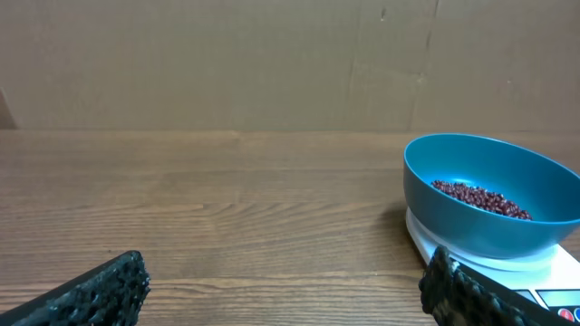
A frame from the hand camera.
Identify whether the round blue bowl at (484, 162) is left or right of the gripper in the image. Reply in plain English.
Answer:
I'd say right.
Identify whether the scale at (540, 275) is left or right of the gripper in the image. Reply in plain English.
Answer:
I'd say right.
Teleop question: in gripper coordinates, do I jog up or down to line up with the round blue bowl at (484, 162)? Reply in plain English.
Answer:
It's down.
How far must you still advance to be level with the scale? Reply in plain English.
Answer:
0.136 m ahead.
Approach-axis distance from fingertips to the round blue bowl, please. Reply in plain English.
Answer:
Roughly 0.272 m ahead of the tips.
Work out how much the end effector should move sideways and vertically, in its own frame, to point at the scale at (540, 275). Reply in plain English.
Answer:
Move the gripper 0.241 m right and 0.149 m down.
